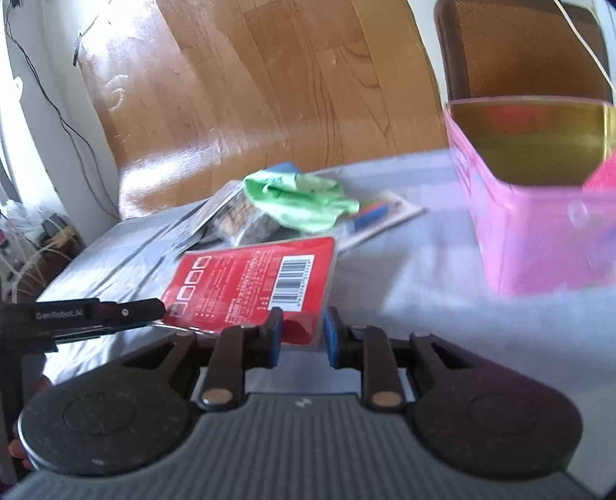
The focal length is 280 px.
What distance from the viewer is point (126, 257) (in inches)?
17.45

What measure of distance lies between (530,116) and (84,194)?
1070 mm

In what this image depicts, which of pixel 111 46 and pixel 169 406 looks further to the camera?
pixel 111 46

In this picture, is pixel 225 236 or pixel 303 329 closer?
pixel 303 329

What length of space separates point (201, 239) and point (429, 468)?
320 millimetres

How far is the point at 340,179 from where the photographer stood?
0.393 m

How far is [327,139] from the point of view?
485 mm

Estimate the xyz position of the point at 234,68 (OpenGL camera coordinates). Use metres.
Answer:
(-0.122, 0.328, -0.446)

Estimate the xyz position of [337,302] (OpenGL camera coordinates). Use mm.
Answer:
(25, -37, -192)

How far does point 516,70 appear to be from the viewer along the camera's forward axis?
0.295 metres

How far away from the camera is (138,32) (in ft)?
1.361

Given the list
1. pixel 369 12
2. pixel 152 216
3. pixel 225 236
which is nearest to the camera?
pixel 225 236

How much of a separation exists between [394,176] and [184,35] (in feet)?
1.547

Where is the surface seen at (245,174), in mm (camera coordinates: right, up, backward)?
(-107, 143, -542)

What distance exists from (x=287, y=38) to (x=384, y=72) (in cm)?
17.2

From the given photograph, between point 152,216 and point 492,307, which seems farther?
point 152,216

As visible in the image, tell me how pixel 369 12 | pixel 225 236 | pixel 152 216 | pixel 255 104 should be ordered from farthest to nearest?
pixel 152 216 → pixel 255 104 → pixel 369 12 → pixel 225 236

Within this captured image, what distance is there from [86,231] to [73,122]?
0.345 meters

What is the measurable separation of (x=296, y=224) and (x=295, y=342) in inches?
5.62

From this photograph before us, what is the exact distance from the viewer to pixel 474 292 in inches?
6.00

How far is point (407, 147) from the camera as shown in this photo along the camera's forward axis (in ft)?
1.482

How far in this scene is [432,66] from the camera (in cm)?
36.4

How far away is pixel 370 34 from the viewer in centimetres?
36.0
